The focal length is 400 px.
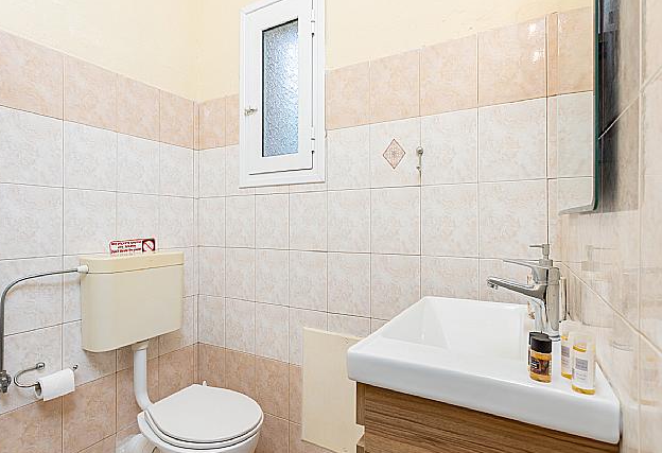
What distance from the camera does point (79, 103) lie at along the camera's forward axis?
1568 mm

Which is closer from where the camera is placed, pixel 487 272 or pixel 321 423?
pixel 487 272

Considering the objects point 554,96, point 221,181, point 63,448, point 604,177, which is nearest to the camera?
point 604,177

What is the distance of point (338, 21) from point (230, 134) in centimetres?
74

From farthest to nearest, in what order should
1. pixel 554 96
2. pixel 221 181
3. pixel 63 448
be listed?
pixel 221 181 > pixel 63 448 > pixel 554 96

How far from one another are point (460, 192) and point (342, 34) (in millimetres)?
844

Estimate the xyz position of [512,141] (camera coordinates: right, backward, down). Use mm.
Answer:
(606, -1317, -282)

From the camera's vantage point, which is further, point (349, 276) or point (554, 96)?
point (349, 276)

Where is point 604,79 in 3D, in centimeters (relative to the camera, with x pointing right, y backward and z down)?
(47, -68, -25)

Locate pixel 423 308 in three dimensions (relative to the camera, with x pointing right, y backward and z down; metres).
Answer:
(0.29, -1.24, 0.26)

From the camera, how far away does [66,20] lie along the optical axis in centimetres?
154

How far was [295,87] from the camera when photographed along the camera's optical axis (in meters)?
1.80

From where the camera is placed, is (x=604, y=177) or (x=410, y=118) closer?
(x=604, y=177)

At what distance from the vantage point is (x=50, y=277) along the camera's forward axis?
1.46m

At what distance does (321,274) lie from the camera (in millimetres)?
1696

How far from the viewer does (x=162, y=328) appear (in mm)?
1722

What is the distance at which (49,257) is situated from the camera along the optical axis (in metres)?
1.46

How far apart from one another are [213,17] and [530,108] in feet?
5.36

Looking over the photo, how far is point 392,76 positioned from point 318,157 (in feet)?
1.44

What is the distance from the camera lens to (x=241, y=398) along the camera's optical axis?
1.64m

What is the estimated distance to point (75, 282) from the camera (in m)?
1.54

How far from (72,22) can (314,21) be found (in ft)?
3.14

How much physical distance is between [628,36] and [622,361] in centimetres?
45
